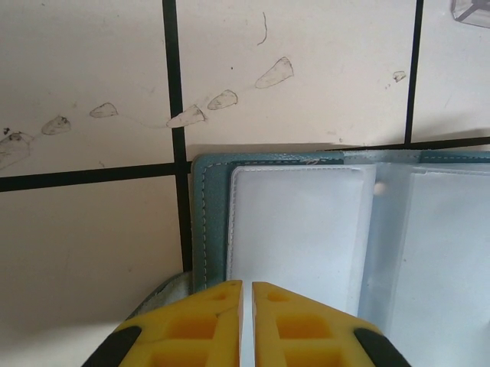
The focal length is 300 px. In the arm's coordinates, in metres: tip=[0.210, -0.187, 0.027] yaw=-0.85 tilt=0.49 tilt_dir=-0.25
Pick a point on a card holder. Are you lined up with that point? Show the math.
Card holder: at (306, 229)
Spot straight below the gripper: (231, 275)
Gap right in the picture ≈ 0.029 m
Gap up in the picture ≈ 0.013 m
Picture right, in the arm's axes = (cos(yaw), sin(yaw)) = (cos(-0.85), sin(-0.85)) = (0.660, -0.751)
Picture up, in the arm's axes = (-sin(yaw), cos(yaw)) = (0.751, 0.660)
Move = gap right · picture right + gap up · picture up = 0.029 · (0.660, -0.751) + 0.013 · (0.751, 0.660) = (0.029, -0.013) m
New position = tip + move = (0.210, -0.187) + (0.029, -0.013) = (0.239, -0.200) m
Distance to move = √(0.029² + (-0.013)²) = 0.032 m
Lined up (within 0.02 m)? 0.032 ≥ 0.02, so no
